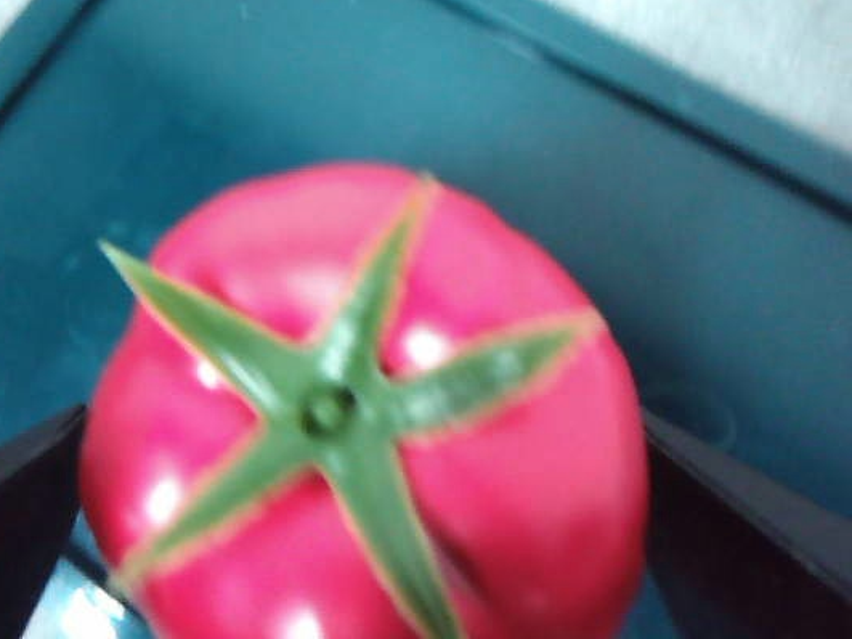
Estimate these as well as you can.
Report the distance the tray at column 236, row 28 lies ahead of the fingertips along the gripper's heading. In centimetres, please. 7.0
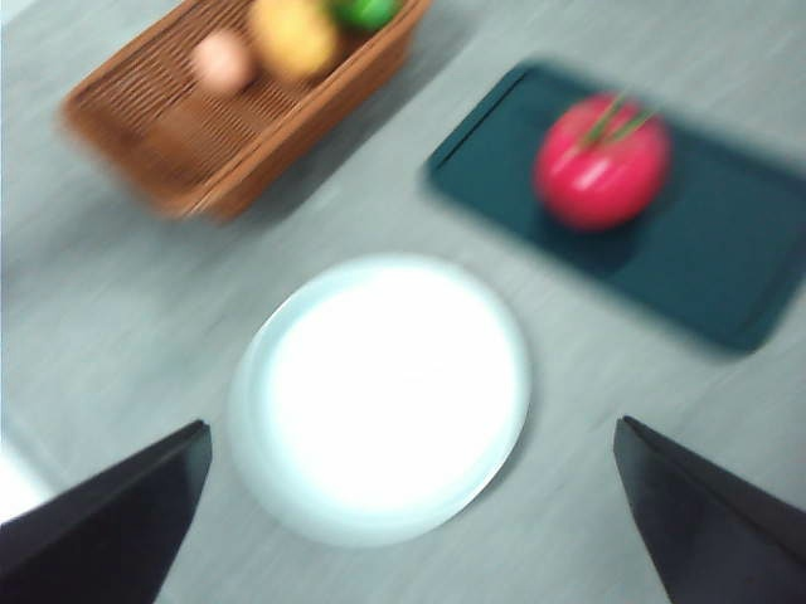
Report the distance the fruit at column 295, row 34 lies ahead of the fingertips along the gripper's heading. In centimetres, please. 40.9
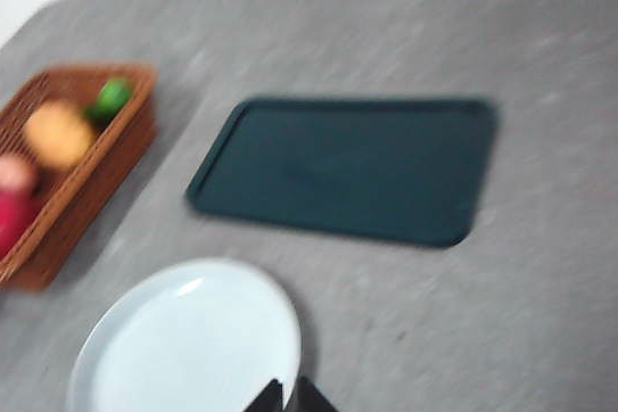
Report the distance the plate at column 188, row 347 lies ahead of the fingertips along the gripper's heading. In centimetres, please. 25.3
